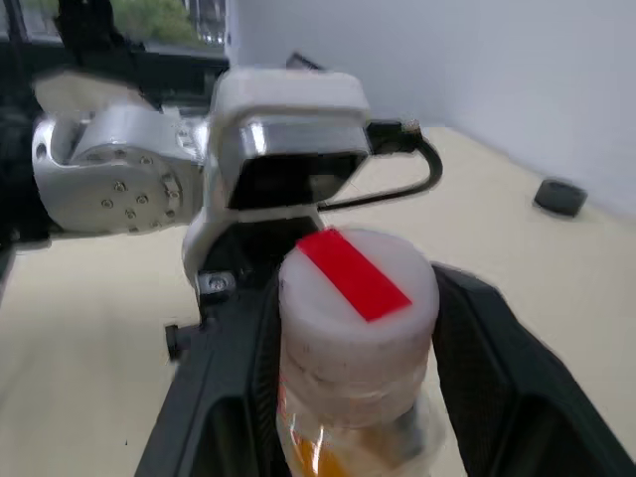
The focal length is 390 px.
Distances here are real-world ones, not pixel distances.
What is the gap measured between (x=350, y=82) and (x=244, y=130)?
3.8cm

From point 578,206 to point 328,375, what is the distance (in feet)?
1.952

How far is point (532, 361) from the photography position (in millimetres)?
64

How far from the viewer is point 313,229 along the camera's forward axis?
162mm

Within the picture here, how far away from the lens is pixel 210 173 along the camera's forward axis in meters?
0.139

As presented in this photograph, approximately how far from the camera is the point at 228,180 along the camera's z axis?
121 mm

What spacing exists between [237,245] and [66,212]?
0.102 m

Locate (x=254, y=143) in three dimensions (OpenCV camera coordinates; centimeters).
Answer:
(-1.6, -2.6, 10.6)

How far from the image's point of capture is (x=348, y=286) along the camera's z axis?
88 mm

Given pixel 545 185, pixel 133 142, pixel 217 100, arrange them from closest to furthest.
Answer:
pixel 217 100, pixel 133 142, pixel 545 185

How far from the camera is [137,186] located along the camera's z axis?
0.188 meters

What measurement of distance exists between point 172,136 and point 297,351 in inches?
5.90

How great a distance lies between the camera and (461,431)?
0.077m

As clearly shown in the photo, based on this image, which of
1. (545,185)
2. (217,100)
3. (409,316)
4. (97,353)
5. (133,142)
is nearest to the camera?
(409,316)

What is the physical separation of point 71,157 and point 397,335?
0.590 feet

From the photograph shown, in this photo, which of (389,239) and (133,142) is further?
(133,142)

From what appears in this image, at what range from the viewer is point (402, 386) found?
9.0 cm

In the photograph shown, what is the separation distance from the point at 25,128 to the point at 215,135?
5.28 inches

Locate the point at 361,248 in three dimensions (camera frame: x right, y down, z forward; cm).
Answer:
(1.2, 0.3, 9.7)

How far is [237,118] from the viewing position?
10.8 centimetres

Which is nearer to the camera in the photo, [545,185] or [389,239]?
[389,239]

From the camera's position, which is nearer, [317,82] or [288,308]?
[288,308]

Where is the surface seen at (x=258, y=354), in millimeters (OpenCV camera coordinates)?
(-9, 20, 66)
